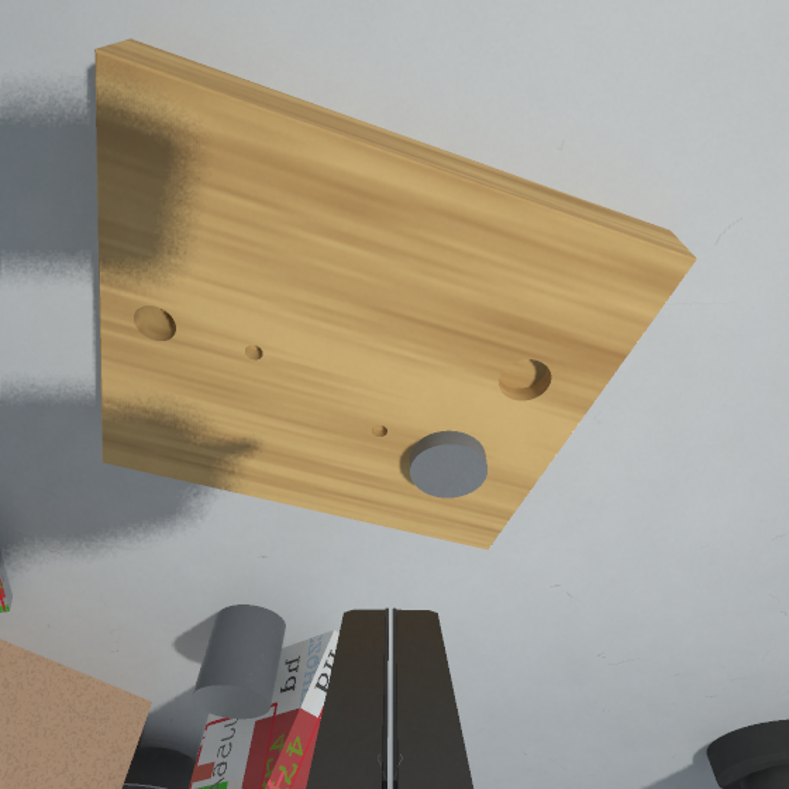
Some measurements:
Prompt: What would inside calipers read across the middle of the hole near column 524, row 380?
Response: 16 mm

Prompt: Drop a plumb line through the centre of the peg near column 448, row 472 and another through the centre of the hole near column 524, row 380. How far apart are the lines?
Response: 39 mm

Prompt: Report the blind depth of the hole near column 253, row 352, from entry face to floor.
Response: 5 mm

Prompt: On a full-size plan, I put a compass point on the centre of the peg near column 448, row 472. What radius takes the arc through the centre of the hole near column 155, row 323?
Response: 100 mm

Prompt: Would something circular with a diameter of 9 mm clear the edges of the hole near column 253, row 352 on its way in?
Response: No

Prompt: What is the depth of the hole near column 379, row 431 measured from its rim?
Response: 3 mm

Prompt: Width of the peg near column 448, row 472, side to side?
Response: 25 mm

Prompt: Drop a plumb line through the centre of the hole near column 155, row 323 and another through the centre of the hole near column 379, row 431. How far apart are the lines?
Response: 74 mm

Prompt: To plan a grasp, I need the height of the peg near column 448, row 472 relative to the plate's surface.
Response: 6 mm

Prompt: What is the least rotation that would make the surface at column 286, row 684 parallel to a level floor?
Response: 90°

